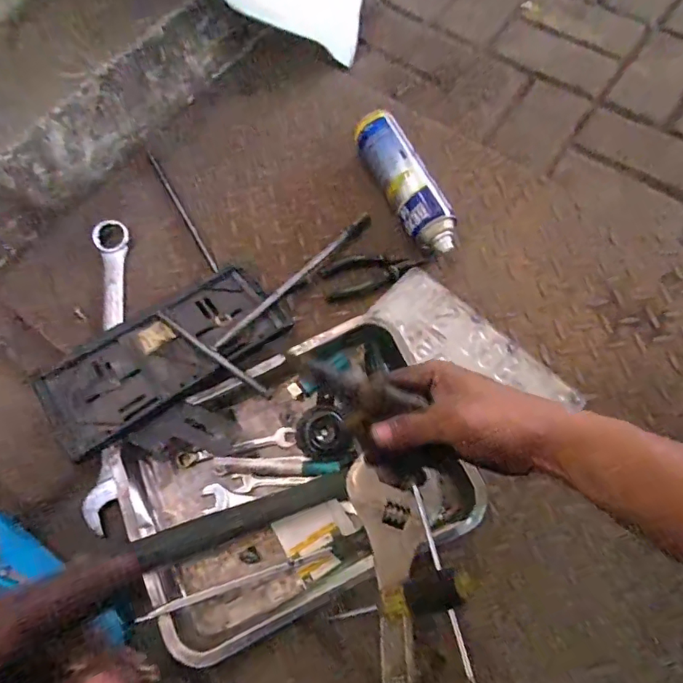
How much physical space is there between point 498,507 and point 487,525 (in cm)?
2.3

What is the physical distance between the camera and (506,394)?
33.2 centimetres

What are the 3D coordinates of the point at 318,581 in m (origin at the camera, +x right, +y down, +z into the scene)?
(-0.024, 0.253, 0.515)

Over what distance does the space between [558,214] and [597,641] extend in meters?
0.534

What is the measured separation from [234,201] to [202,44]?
0.853ft

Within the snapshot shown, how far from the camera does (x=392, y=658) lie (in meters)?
0.472

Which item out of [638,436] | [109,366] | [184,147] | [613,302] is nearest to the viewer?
[638,436]

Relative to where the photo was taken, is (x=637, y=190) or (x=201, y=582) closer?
(x=201, y=582)

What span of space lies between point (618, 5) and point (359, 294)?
797mm

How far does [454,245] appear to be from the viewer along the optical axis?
0.674 m

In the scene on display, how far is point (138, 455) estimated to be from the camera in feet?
1.880

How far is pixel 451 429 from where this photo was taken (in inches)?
12.38

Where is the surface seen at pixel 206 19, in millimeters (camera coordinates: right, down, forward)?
(-202, -482, 731)

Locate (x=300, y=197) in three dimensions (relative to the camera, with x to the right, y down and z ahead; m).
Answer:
(-0.061, -0.213, 0.723)

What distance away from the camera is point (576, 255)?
0.673m

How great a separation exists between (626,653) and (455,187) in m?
0.603

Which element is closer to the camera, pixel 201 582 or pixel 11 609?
pixel 11 609

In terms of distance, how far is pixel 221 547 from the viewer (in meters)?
0.542

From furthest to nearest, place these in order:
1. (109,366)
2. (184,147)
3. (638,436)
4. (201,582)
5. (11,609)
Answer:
(184,147), (109,366), (201,582), (638,436), (11,609)

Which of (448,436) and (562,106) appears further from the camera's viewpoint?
(562,106)

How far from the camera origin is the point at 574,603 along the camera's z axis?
0.516 m

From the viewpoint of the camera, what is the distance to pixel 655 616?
0.499 meters

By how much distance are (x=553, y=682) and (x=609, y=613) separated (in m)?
0.091
